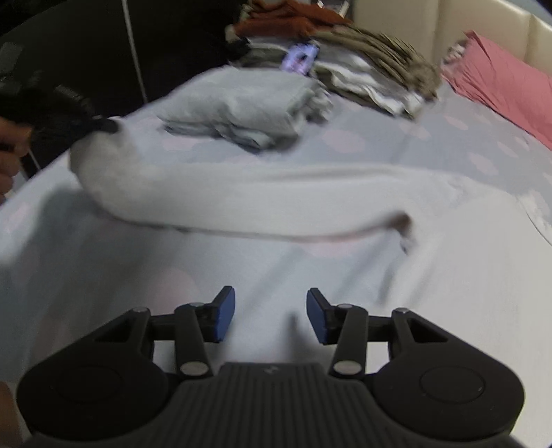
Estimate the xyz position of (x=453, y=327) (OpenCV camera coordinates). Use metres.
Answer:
(0.185, 0.106, 0.209)

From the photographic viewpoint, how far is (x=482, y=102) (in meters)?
0.682

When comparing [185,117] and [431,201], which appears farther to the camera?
[185,117]

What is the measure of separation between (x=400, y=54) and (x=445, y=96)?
1.470ft

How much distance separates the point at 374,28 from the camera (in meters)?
1.063

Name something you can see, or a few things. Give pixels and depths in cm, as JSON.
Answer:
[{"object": "sleeve", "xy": [241, 199], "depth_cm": 33.4}, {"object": "bed", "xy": [415, 144], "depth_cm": 44.8}]

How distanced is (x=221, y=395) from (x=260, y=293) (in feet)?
0.681

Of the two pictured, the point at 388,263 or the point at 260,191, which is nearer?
the point at 388,263

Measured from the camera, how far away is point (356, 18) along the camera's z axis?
109.9 cm

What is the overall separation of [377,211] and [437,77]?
546mm

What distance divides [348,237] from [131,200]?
0.292 meters

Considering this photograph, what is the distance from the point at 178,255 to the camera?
281 millimetres

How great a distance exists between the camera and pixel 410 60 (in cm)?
41.9

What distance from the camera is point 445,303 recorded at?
0.751 feet

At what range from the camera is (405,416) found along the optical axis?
0.038 m

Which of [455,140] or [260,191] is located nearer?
[260,191]

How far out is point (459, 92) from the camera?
742 mm

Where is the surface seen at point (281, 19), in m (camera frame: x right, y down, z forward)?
(0.015, -0.530, 0.519)
